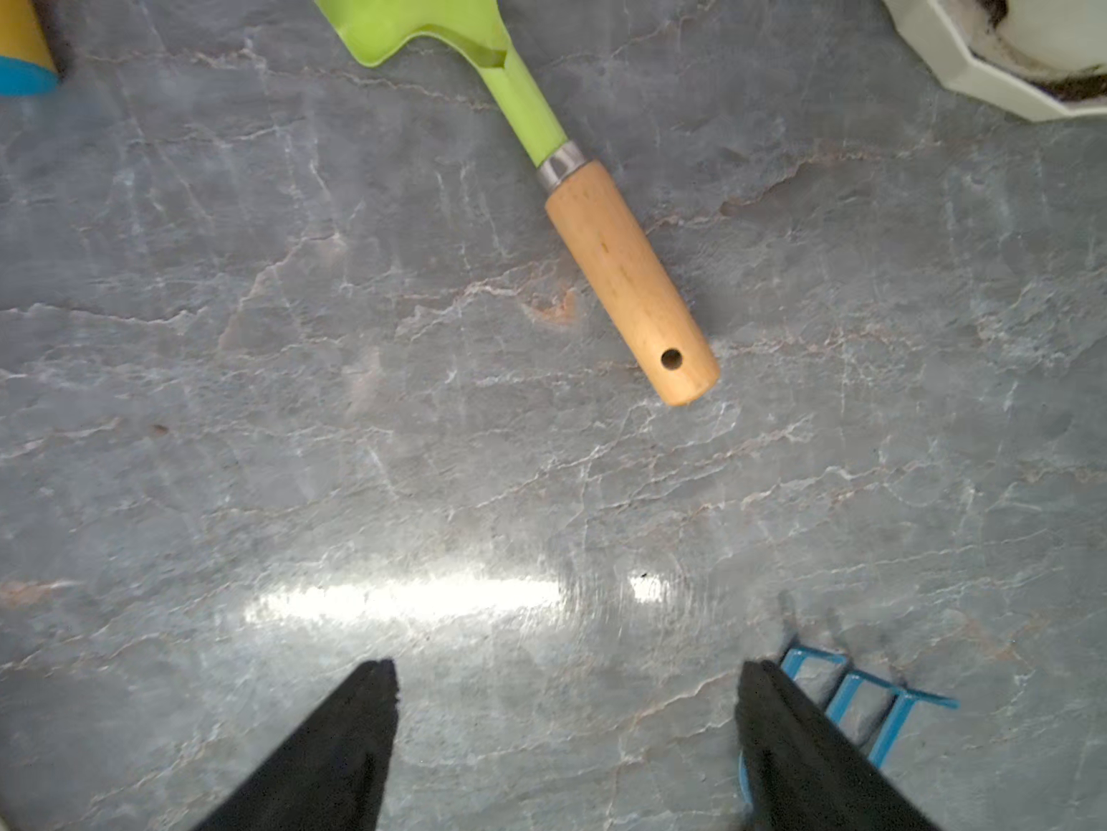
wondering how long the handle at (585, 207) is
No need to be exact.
8 cm

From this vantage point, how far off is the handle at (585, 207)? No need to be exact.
15 cm

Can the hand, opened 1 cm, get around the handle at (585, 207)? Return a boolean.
false

